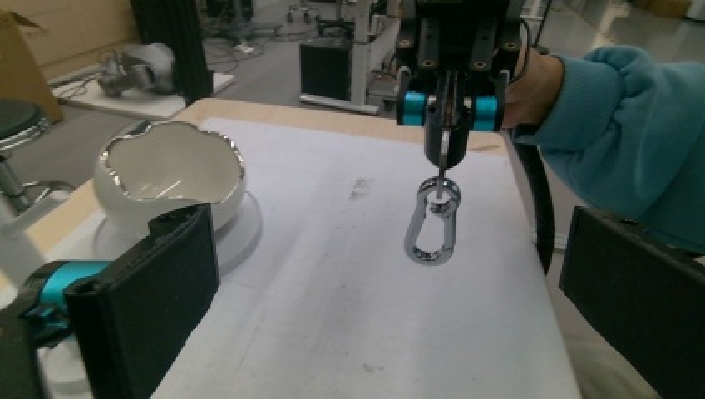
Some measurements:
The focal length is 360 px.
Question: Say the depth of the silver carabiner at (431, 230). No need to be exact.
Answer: The depth is 42 cm.

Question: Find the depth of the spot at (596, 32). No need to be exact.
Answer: Estimated at 310 cm.

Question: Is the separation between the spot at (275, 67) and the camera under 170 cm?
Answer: No

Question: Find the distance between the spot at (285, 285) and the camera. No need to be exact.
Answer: 34 cm or so.

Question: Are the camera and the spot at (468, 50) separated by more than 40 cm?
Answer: No

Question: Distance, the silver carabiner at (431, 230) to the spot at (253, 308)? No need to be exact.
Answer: Somewhere around 21 cm.

